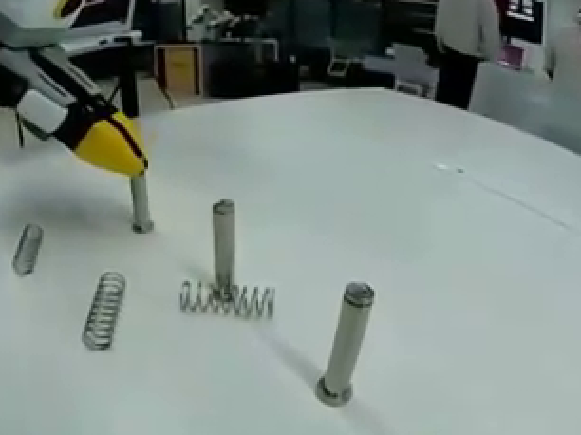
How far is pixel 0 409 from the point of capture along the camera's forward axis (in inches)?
5.24

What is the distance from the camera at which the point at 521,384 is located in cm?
18.3

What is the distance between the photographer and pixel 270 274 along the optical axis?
255 mm

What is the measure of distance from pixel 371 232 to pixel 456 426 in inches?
7.09

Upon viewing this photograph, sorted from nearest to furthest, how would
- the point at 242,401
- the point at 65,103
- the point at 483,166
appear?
1. the point at 242,401
2. the point at 65,103
3. the point at 483,166

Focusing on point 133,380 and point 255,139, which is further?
point 255,139

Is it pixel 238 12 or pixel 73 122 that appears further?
pixel 238 12

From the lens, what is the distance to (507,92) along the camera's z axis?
1068mm

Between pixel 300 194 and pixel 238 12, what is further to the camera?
pixel 238 12

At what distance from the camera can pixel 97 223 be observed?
30.3 cm

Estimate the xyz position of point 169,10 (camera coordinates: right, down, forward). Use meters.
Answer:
(-1.425, -2.817, 4.709)

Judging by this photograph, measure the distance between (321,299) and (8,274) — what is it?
0.703 feet

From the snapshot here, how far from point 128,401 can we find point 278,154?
36.9 cm

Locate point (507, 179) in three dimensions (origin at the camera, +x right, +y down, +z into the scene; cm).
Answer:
(30.9, -6.1, 50.7)

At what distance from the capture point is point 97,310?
206 mm

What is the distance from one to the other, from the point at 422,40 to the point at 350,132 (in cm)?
444.4

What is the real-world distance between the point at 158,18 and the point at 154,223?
5.28 meters

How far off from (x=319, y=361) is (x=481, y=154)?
54.0 centimetres

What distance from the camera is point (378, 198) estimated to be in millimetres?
386

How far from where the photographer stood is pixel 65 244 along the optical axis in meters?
0.27

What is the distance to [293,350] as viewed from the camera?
19.6 centimetres

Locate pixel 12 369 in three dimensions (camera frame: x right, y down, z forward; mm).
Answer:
(-138, 75, 156)

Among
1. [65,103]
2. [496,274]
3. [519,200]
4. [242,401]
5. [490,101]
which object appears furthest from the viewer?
[490,101]
